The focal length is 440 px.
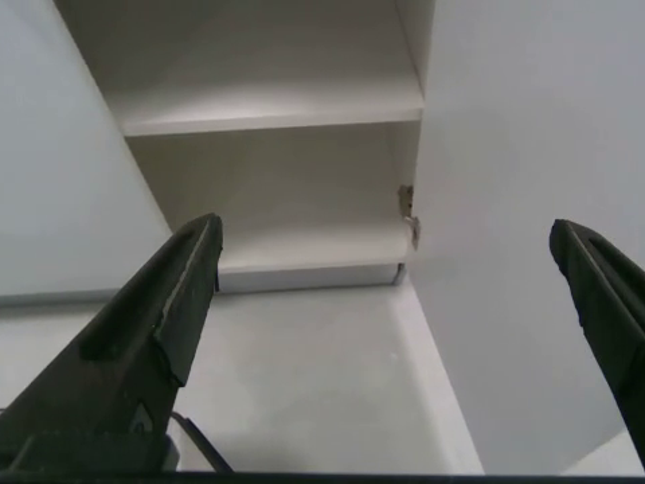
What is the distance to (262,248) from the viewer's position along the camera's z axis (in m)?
0.761

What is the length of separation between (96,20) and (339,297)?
1.943 ft

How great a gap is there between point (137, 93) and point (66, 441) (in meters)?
0.598

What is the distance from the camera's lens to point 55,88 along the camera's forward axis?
0.507 m

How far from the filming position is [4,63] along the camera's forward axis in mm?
484

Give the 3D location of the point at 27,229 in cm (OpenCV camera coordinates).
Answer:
(-44.4, -1.9, 69.5)

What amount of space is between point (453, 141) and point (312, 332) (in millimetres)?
454

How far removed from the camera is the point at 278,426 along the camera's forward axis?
0.679 meters

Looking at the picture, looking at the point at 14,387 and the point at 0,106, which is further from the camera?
the point at 14,387

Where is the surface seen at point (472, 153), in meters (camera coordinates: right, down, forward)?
(0.143, -0.083, 0.403)

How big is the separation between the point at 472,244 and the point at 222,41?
47.5 cm

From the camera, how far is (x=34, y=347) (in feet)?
2.717

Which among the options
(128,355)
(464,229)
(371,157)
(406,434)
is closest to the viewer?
(128,355)

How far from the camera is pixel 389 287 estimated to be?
0.812 metres

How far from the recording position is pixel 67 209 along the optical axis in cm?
66.1

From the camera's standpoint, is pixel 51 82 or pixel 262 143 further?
pixel 262 143

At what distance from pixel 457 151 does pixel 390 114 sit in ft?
0.398

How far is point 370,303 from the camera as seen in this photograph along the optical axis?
0.800m

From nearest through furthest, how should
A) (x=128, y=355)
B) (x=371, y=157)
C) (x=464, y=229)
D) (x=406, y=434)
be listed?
(x=128, y=355)
(x=464, y=229)
(x=406, y=434)
(x=371, y=157)

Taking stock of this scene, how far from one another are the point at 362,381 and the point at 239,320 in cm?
24.9

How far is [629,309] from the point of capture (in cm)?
8.7

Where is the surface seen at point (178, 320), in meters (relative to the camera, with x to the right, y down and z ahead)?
(-0.031, 0.017, 0.097)

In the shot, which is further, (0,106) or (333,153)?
(333,153)
